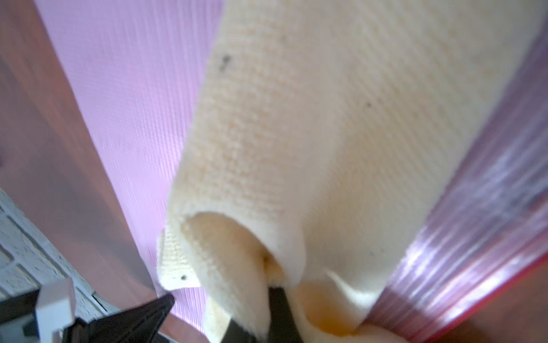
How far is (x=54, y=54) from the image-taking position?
0.12 m

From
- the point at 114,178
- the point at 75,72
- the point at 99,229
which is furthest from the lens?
the point at 99,229

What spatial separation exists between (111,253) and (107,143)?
21.6 cm

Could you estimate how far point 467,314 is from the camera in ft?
0.28

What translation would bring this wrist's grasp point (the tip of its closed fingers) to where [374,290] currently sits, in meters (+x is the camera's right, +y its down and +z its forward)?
(0.048, 0.004, -0.001)

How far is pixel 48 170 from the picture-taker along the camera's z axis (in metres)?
0.22

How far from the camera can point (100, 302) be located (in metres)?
0.57

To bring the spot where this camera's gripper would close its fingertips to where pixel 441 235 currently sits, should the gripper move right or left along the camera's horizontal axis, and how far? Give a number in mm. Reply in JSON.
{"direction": "right", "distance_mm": 63}

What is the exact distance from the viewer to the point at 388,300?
0.10 m

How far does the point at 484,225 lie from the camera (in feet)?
0.22

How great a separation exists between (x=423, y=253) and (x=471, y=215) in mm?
23

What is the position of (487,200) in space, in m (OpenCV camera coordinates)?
(0.072, 0.010, 0.062)

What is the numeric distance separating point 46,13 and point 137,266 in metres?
0.25

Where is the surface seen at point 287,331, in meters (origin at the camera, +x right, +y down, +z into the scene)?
(0.008, 0.053, 0.067)

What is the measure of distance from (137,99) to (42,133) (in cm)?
16.5

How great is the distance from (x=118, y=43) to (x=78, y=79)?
0.173 ft

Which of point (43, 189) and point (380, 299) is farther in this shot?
point (43, 189)

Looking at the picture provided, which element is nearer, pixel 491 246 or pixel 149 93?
pixel 491 246

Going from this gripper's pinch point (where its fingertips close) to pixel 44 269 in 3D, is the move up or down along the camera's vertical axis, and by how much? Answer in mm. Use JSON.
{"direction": "down", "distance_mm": 204}

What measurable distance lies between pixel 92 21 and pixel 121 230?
7.67 inches

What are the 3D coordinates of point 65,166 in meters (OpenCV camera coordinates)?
(-0.205, -0.002, 0.195)

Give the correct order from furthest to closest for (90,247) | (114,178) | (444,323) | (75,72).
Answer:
(90,247), (114,178), (75,72), (444,323)

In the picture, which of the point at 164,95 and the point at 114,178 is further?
the point at 114,178

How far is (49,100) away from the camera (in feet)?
0.48

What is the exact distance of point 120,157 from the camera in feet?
0.45

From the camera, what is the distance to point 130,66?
9.3cm

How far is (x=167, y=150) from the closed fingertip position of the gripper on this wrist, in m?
0.09
